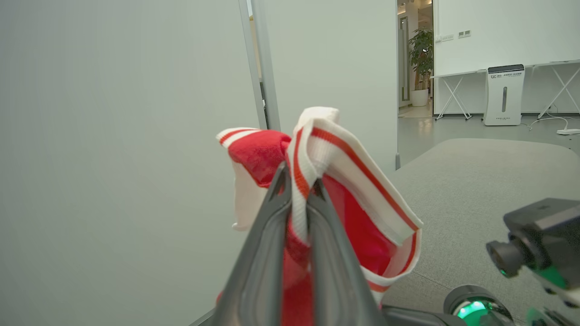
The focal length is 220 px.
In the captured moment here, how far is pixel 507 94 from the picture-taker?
2.180 m

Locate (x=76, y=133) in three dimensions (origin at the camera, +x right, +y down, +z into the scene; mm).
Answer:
(-419, -45, 418)

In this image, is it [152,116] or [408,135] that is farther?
[408,135]

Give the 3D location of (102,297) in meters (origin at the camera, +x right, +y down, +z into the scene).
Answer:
(-0.418, 0.314, 0.468)

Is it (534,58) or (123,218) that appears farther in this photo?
(534,58)

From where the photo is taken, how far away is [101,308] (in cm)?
46.7

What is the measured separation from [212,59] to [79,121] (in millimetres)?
323

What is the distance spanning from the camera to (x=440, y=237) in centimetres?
43.6

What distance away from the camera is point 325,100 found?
88.3cm

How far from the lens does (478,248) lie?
1.285ft

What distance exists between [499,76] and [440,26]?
1.218 metres

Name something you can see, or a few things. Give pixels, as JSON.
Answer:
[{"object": "garment", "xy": [357, 218]}]

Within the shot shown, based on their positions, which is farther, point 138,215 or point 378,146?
point 378,146

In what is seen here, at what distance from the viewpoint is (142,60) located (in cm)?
47.9

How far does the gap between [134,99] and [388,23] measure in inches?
46.89

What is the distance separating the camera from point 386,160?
1.280 meters

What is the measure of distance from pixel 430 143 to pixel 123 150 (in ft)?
8.583

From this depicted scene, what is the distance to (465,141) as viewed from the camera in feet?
3.293
